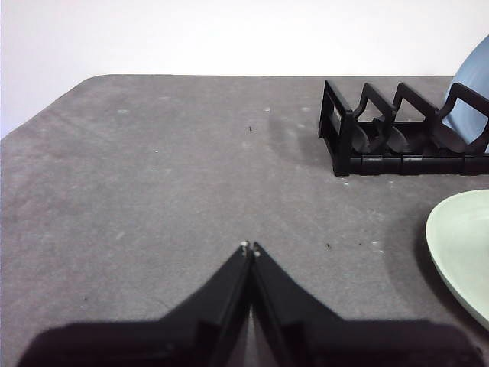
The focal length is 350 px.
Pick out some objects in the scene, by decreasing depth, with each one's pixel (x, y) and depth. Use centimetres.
1. blue plate: [469, 123]; 46.2 cm
2. black dish rack: [383, 144]; 39.7 cm
3. light green plate: [457, 229]; 31.2 cm

